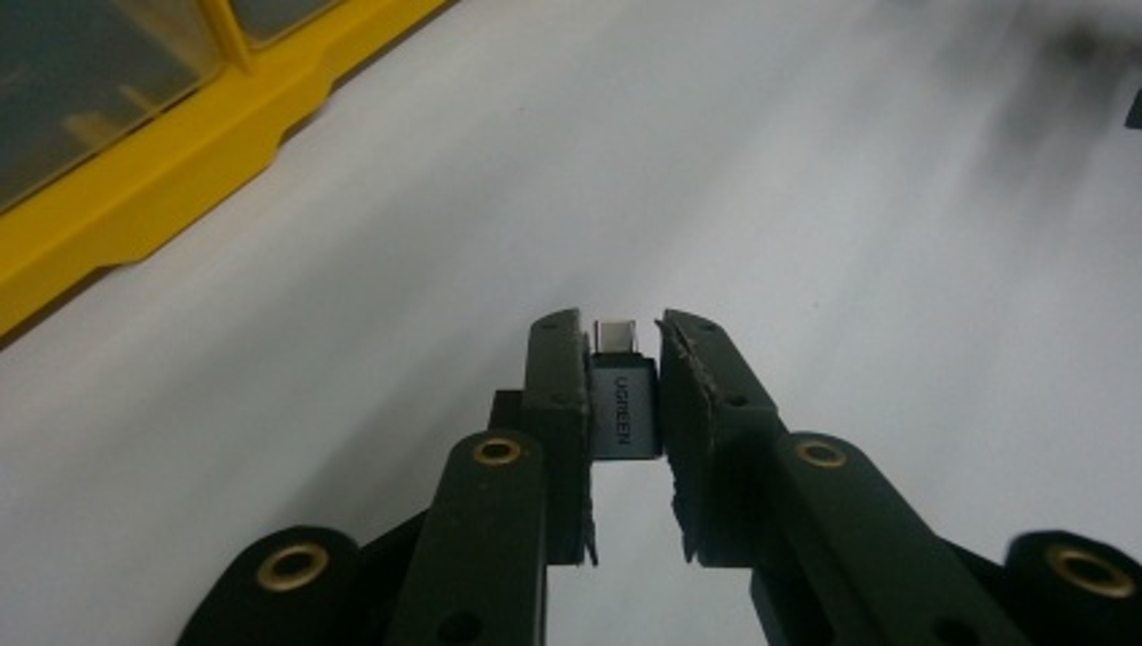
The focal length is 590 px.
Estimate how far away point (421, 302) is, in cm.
18.0
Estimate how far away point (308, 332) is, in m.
0.17
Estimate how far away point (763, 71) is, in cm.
25.0
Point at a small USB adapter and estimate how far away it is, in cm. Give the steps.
Location: (623, 375)
Endpoints: (622, 320), (627, 457)
Apparent size = sqrt((627 - 622)^2 + (457 - 320)^2) = 137 px
Real size ≈ 2.3 cm
Depth = focal length * real size / apparent size = 590 * 2.3 / 137 = 9.9 cm
